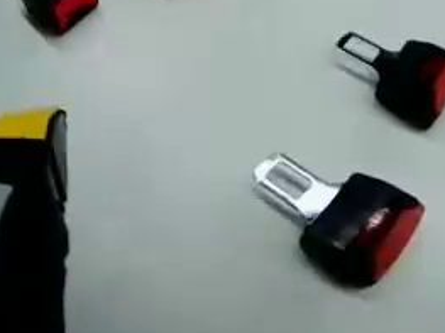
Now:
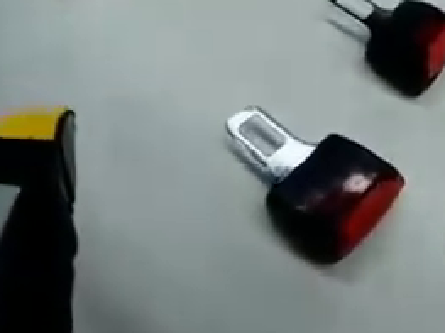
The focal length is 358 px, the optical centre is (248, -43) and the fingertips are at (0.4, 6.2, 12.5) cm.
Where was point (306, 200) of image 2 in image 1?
[339, 237]
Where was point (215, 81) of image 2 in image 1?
[232, 131]
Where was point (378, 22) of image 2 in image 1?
[385, 64]
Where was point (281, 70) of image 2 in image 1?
[297, 116]
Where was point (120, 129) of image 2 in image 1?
[143, 181]
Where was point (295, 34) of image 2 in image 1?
[304, 80]
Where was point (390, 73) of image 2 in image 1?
[399, 110]
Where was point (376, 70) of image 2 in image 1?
[386, 108]
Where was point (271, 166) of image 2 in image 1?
[302, 209]
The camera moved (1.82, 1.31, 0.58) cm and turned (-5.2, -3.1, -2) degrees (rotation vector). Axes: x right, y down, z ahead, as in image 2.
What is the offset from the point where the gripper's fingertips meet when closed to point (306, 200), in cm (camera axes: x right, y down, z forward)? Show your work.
Same point in image 1: (339, 237)
Lens distortion: too large to triangulate
Estimated depth ≈ 11.7 cm
Right of the camera ≈ 2.3 cm
Down from the camera ≈ 9.7 cm
From the fingertips = (right, down, depth) - fingertips = (2.3, 9.7, 11.7) - (0.4, 6.2, 12.5) = (1.9, 3.5, -0.8) cm
Would the fingertips close on that exact spot? no
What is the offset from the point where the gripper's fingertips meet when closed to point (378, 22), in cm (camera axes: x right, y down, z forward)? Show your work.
Same point in image 1: (385, 64)
Lens distortion: too large to triangulate
Estimated depth ≈ 20.1 cm
Right of the camera ≈ 7.7 cm
Down from the camera ≈ 3.9 cm
From the fingertips = (right, down, depth) - fingertips = (7.7, 3.9, 20.1) - (0.4, 6.2, 12.5) = (7.3, -2.3, 7.6) cm
Would the fingertips close on that exact spot? no
